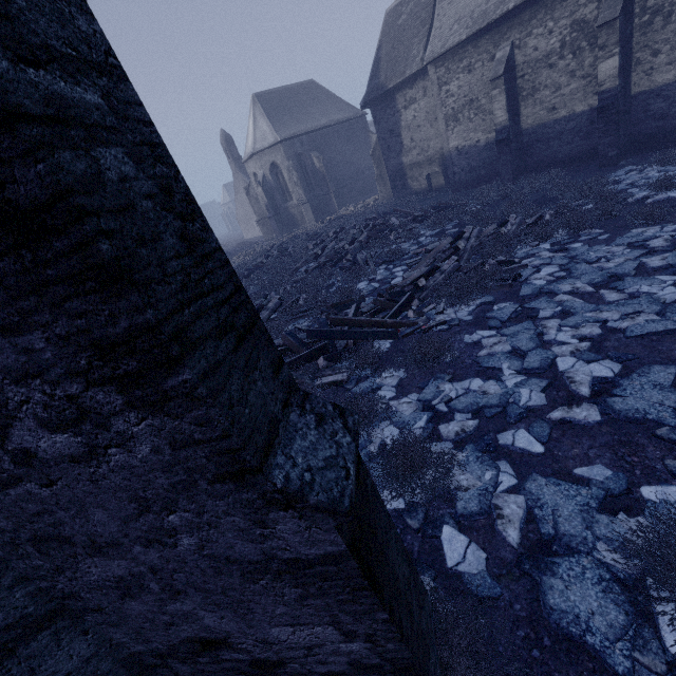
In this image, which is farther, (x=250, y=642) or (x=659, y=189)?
(x=659, y=189)

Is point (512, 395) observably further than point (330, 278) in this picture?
No

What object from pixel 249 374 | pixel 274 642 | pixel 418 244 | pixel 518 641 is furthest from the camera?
pixel 418 244

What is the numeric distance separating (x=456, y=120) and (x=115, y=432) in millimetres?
22732

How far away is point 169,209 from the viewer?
126 centimetres

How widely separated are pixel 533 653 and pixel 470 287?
20.5 feet

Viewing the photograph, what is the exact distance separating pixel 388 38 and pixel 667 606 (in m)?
29.3

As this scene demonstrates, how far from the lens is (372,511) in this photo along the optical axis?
1.95 metres

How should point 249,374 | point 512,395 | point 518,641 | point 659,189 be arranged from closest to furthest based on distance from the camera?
point 249,374
point 518,641
point 512,395
point 659,189

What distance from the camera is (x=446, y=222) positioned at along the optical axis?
46.9ft

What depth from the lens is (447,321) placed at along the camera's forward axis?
22.7ft

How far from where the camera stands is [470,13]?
16000 mm

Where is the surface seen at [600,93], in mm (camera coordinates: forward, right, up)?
(12820, 9956, 9275)

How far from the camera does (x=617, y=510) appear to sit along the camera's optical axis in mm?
2986

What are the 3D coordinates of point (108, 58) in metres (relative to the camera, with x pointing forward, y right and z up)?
(1.19, -0.81, 0.99)

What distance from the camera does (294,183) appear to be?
98.9ft

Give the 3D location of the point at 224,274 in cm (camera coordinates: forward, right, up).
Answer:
(149, -50, 28)

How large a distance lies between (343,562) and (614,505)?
9.56 ft

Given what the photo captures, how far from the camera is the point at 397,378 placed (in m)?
5.74

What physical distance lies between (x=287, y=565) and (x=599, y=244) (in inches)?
368

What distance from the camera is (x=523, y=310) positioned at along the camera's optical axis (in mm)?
6426

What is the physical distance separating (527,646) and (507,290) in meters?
6.30

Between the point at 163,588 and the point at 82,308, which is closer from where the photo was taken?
the point at 82,308
